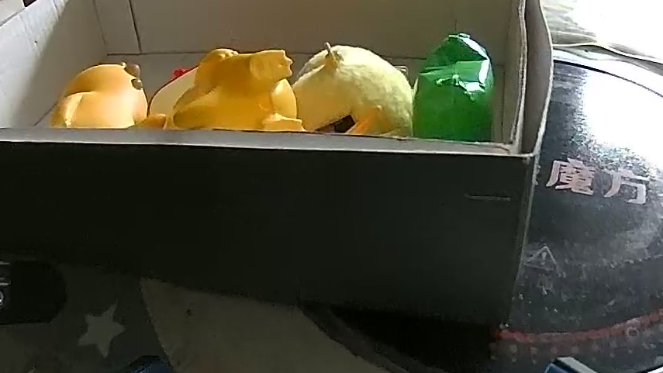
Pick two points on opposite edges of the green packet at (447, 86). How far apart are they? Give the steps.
True size ≈ 2.6 cm
Edge pixels: (414, 85), (494, 89)
Size in pixels = sqrt((494 - 414)^2 + (89 - 85)^2) = 80 px
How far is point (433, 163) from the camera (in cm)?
14.4
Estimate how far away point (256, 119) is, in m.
0.168
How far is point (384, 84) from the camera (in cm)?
20.1
